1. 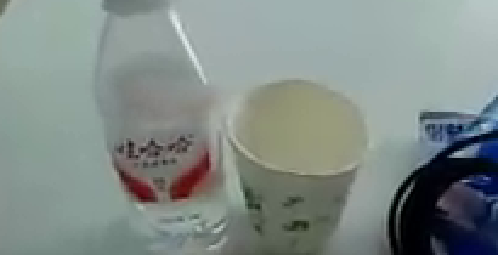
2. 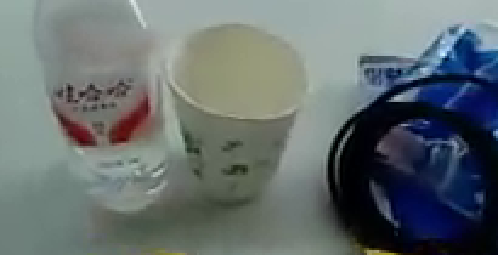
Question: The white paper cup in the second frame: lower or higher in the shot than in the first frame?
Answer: higher

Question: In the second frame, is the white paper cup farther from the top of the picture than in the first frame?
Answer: no

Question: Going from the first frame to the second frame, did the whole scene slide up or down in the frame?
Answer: up

